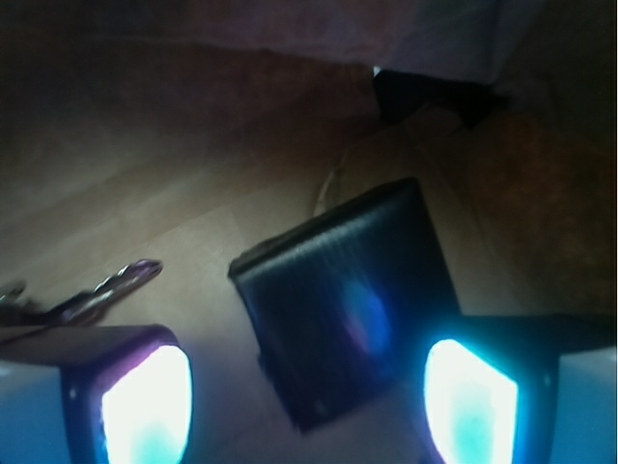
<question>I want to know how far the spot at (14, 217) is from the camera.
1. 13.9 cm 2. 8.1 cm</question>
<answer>2</answer>
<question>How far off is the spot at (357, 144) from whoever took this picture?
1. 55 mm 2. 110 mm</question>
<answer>2</answer>
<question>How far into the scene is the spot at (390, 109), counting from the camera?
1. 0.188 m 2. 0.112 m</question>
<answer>2</answer>
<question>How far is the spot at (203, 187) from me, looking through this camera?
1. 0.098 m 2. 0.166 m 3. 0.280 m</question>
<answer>1</answer>
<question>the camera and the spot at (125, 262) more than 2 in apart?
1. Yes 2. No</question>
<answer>1</answer>
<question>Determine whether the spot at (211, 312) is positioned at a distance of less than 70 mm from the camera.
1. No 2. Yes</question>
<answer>1</answer>
